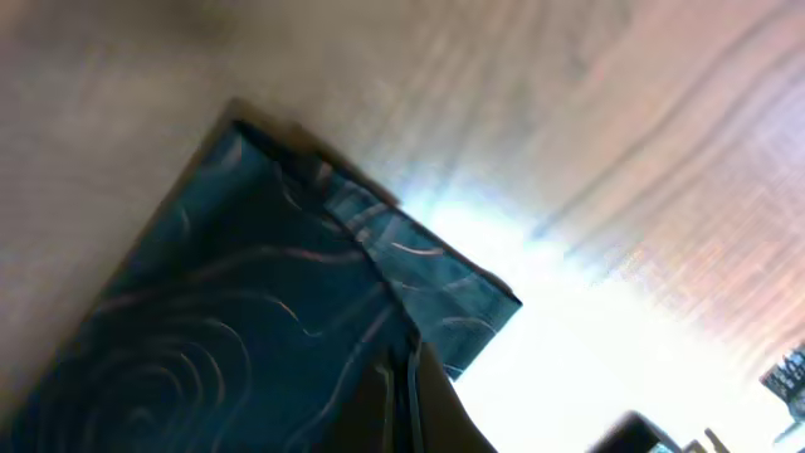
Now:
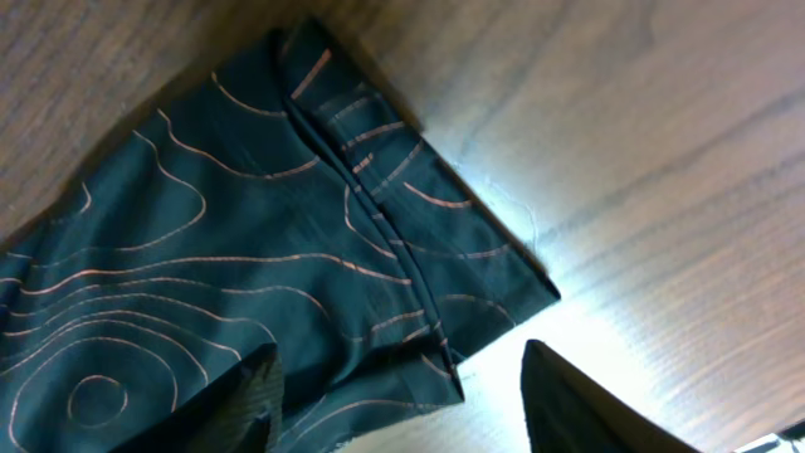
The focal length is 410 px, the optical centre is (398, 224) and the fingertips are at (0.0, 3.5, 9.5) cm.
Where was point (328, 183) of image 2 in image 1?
[344, 258]
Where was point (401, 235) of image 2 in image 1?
[398, 281]
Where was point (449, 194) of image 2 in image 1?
[426, 245]
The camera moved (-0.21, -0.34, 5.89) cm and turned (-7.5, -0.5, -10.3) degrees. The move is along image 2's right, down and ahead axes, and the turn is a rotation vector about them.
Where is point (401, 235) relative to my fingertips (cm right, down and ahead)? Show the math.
Same point in image 1: (398, 281)
Lens distortion: small
Corrected for the turn = (398, 281) rotated by (7.5, 0.5, 10.3) degrees = (396, 227)
Shift in y = 227 - 235 = -8 px, too small to triangulate
Depth by eye: about 14.8 cm
Right of the camera = (x - centre x) * depth / focal length = (401 - 398) * 14.8 / 410 = 0.1 cm
Down from the camera = (y - centre y) * depth / focal length = (235 - 224) * 14.8 / 410 = 0.4 cm
Offset = (right, down, depth) - fingertips = (0.1, 0.4, 14.8) - (0.0, 3.5, 9.5) = (0.1, -3.1, 5.3) cm
Between the fingers? no
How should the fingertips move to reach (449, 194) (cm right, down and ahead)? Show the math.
Same point in image 1: (426, 245)
Lens distortion: small
Corrected for the turn = (426, 245) rotated by (7.5, 0.5, 10.3) degrees = (430, 197)
Shift in x = 430 - 449 = -19 px
Pixels from centre = 430 - 398 = 32 px
Depth = (focal length * move right - pixels from centre * move ahead) / shift = (410 * (-0.21) - 32 * 5.89) / (-19) = (-86.1 - 188.48) / (-19) = -274.58 / (-19) = 14.5 cm
Right of the camera = (x - centre x) * depth / focal length = (449 - 398) * 14.5 / 410 = 1.8 cm
Down from the camera = (y - centre y) * depth / focal length = (194 - 224) * 14.5 / 410 = -1.1 cm
Offset = (right, down, depth) - fingertips = (1.8, -1.1, 14.5) - (0.0, 3.5, 9.5) = (1.8, -4.6, 5.0) cm
Between the fingers? no
